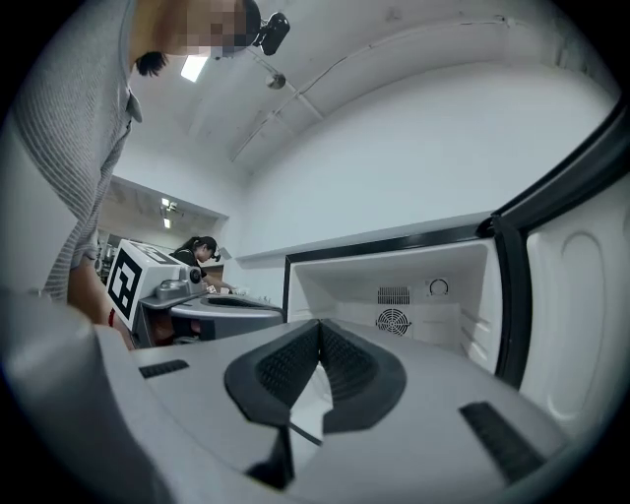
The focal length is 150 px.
- Can you tell if the spot at pixel x=384, y=157 is closer to the camera than the spot at pixel x=449, y=239?
A. Yes B. No
- B. No
- Is the camera closer to the spot at pixel x=400, y=222 than to the spot at pixel x=228, y=272?
A. No B. Yes
- B. Yes
- How distant is the spot at pixel x=384, y=157 from the spot at pixel x=400, y=222?
A. 52.8 cm B. 89.3 cm
- A. 52.8 cm
